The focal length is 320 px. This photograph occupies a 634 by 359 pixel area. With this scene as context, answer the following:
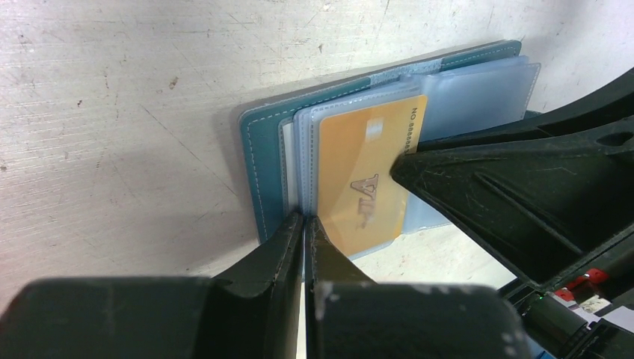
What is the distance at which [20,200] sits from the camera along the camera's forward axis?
96 mm

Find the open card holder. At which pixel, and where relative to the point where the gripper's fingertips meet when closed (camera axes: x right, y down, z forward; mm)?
(259, 164), offset (-17, -24, -21)

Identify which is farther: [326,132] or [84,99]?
[326,132]

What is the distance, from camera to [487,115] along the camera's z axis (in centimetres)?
16.7

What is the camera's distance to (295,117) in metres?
0.12

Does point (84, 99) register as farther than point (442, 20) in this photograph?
No

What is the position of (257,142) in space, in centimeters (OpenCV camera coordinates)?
(-2.2, -1.6, 12.4)

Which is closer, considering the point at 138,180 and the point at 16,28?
the point at 16,28

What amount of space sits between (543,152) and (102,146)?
156 millimetres

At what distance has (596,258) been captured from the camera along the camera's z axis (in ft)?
0.40

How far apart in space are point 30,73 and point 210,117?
49mm

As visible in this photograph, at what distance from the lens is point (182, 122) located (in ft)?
0.36

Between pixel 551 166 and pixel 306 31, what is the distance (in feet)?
0.35

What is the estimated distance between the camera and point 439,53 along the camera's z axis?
155 millimetres

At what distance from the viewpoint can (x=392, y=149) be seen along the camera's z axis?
0.15 m

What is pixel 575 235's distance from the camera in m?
0.13

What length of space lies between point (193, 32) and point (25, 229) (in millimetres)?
81

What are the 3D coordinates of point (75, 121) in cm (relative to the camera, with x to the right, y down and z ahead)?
(-7.0, -1.8, 9.4)
